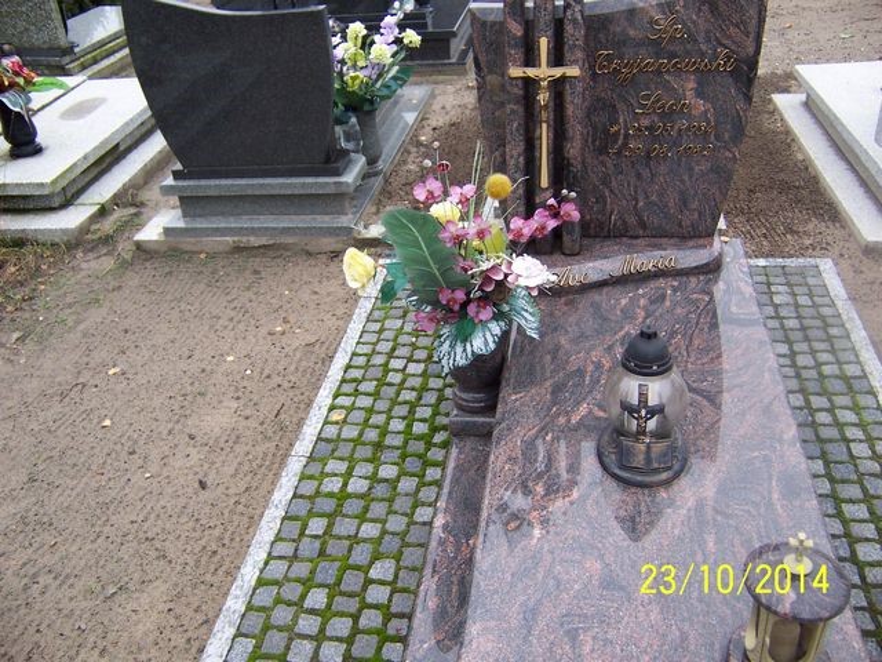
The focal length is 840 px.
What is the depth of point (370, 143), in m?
3.787
